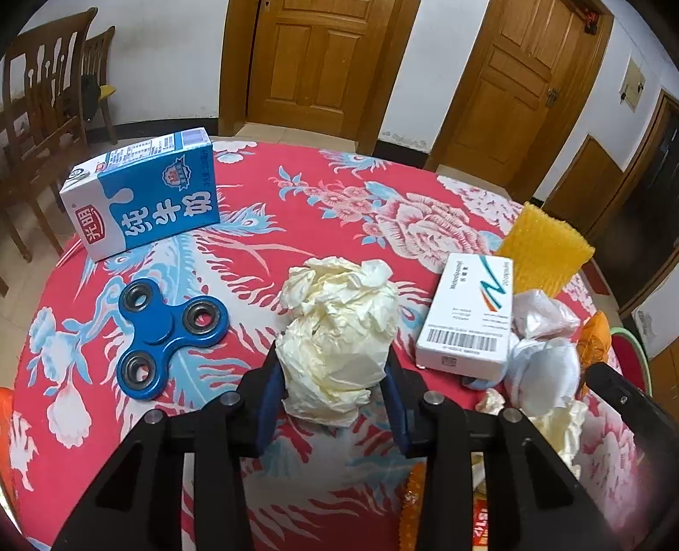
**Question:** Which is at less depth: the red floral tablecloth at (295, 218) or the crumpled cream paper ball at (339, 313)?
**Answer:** crumpled cream paper ball

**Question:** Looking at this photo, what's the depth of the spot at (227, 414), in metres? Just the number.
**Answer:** 0.066

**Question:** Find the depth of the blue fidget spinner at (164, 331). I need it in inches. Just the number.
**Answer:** 4.4

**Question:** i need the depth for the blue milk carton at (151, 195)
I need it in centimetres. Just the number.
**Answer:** 13.3

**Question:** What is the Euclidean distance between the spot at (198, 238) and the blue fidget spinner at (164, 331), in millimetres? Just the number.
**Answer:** 78

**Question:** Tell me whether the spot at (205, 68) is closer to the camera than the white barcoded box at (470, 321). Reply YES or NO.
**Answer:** NO

